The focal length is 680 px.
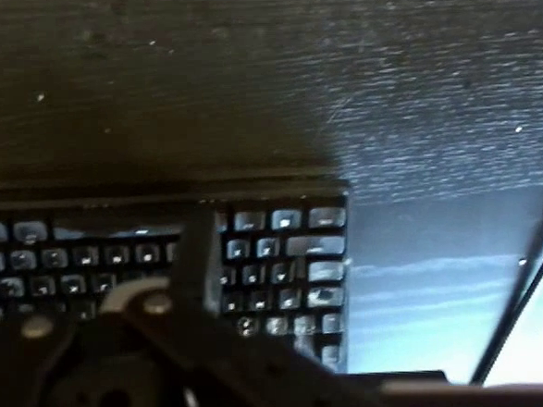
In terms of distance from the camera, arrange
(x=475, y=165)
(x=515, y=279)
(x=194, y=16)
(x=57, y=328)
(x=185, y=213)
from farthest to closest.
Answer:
1. (x=515, y=279)
2. (x=475, y=165)
3. (x=185, y=213)
4. (x=194, y=16)
5. (x=57, y=328)

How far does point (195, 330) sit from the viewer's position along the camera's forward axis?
10.9cm

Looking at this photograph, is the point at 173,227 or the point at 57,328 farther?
the point at 173,227

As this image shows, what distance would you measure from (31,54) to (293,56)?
0.515 feet

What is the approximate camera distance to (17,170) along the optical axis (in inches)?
17.08

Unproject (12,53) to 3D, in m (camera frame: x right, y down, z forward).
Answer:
(-0.153, -0.089, 0.400)

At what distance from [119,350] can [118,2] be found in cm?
31.9

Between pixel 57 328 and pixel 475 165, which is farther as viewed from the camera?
pixel 475 165

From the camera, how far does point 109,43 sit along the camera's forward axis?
40.2cm

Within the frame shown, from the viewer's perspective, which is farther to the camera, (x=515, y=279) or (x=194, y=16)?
(x=515, y=279)

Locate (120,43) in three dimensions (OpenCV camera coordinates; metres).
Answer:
(-0.090, -0.096, 0.404)

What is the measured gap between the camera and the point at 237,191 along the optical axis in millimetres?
441

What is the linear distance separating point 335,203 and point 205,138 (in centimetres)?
9.3

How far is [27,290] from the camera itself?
1.428 ft

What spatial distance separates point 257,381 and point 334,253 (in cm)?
35.6

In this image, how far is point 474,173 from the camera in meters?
0.468

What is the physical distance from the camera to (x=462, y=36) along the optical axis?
42.1 centimetres

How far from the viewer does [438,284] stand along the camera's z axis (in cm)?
50.9

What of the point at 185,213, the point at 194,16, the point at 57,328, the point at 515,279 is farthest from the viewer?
the point at 515,279

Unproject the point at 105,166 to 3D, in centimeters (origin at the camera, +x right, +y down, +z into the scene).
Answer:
(-10.7, -2.4, 43.8)

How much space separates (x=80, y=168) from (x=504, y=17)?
0.937ft

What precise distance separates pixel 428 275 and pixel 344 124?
0.461 feet

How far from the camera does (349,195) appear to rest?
0.439 metres
